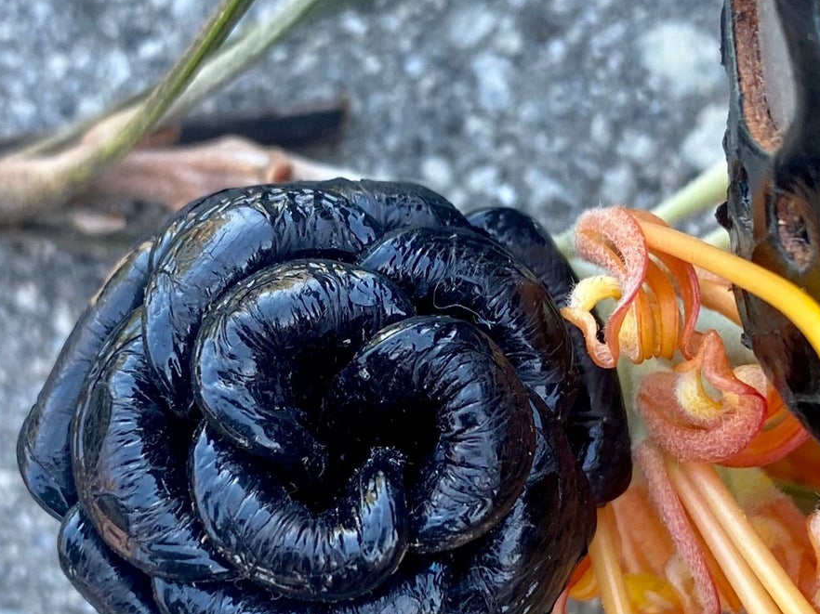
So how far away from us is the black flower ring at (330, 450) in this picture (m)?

0.088 m.

